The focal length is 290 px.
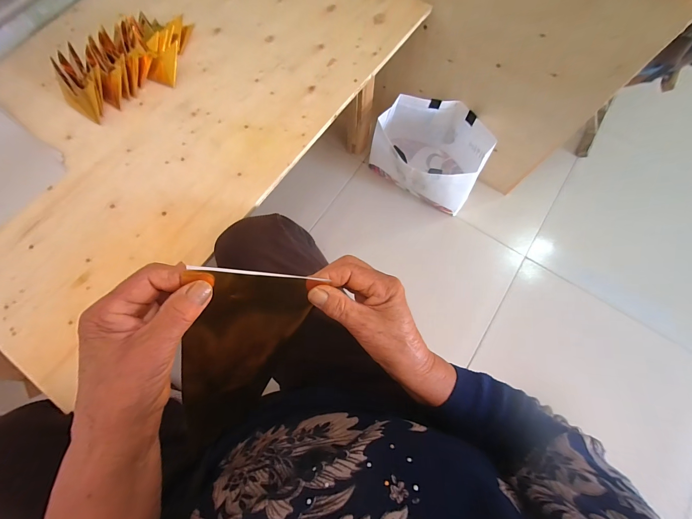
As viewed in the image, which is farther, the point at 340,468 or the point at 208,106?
the point at 208,106

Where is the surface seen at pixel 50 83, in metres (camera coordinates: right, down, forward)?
(-0.599, -0.357, 0.594)

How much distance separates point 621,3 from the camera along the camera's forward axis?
49.3 centimetres

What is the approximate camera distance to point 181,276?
0.688 ft

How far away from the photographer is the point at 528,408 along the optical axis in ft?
0.952

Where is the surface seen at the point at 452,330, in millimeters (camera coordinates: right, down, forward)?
(331, 220, 913)

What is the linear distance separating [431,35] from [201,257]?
754 millimetres

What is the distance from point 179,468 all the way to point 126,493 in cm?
12.8

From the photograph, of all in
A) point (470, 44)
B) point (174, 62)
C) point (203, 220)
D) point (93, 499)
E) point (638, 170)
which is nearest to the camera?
point (93, 499)

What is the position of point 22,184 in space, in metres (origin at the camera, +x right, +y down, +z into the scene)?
(-0.564, -0.130, 0.512)

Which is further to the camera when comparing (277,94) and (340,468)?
(277,94)

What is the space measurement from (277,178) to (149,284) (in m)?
0.359

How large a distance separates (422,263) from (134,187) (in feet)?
2.625

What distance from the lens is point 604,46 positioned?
0.547m

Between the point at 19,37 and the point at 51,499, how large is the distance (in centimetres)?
89.8

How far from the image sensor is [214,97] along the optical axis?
57.3 cm

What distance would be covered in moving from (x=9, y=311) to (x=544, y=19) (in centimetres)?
107.8

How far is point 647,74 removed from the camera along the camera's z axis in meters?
0.775

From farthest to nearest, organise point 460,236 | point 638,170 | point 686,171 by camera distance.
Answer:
point 638,170 → point 686,171 → point 460,236

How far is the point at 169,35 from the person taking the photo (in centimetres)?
58.4

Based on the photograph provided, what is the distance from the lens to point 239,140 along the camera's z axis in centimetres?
54.2

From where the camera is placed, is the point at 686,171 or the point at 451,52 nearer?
the point at 451,52

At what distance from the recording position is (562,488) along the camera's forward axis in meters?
0.211
